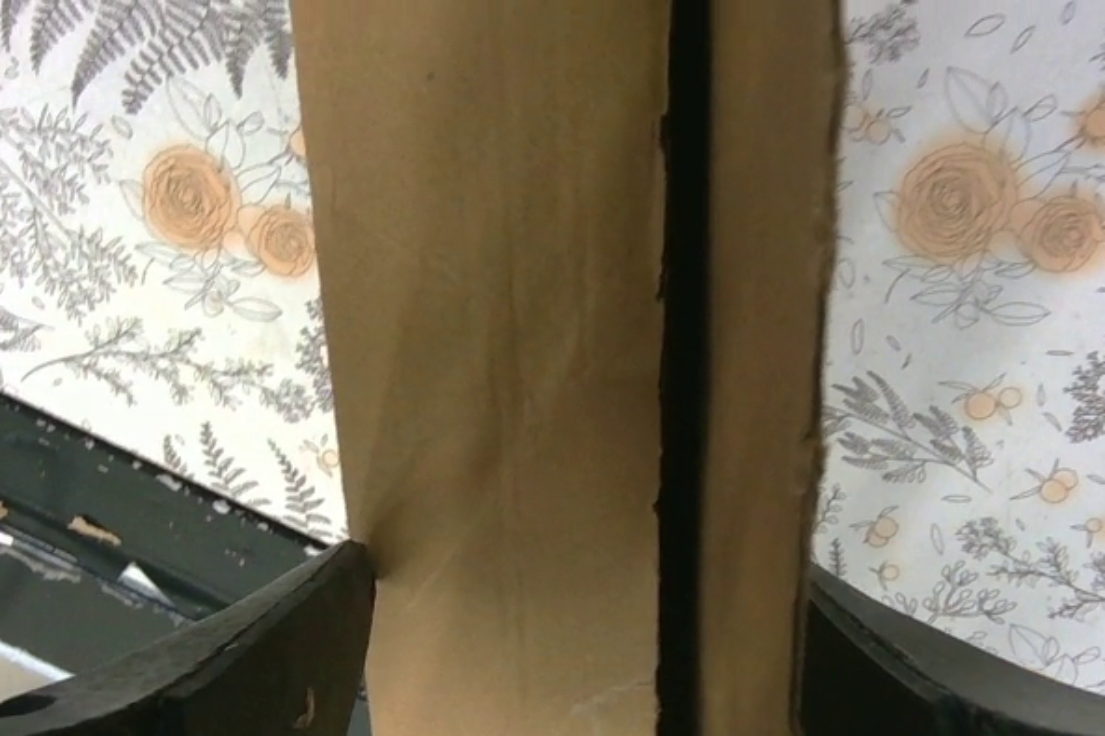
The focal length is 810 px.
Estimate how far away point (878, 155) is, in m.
0.286
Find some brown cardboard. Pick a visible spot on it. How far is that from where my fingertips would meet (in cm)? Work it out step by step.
Where the fingertips would meet: pixel (556, 556), depth ~ 14.9 cm
Brown cardboard: pixel (479, 101), depth ~ 12.0 cm
Ahead = object depth - fingertip depth = 12.0 - 14.9 = -2.9 cm
Right of the fingertips ~ -1.1 cm
Down from the fingertips ~ -7.1 cm
Distance = sqrt(ahead**2 + right**2 + down**2) = sqrt((-2.9)**2 + (-1.1)**2 + (-7.1)**2) = 7.7 cm
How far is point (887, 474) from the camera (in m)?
0.322
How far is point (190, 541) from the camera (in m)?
0.361
